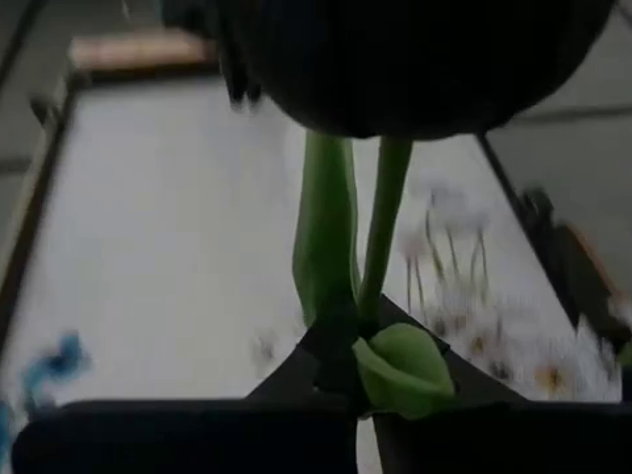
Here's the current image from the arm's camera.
- Quick one: depth of the dark-headed flower at 415,66?
A. 3 cm
B. 6 cm
- B. 6 cm
- Quick one: depth of the leaf at 404,371?
A. 7 cm
B. 3 cm
C. 2 cm
- A. 7 cm
- Quick one: depth of pixel 65,28?
A. 259 cm
B. 185 cm
- A. 259 cm
- Quick one: depth of pixel 393,273?
A. 59 cm
B. 120 cm
C. 495 cm
D. 243 cm
- A. 59 cm
- Quick one: depth of pixel 170,132?
A. 77 cm
B. 54 cm
- A. 77 cm
- Quick one: depth of pixel 16,75?
A. 69 cm
B. 232 cm
C. 38 cm
D. 127 cm
- B. 232 cm
- Camera-wise, pixel 589,102 or pixel 242,69, which is closer?
A. pixel 242,69
B. pixel 589,102
- A. pixel 242,69
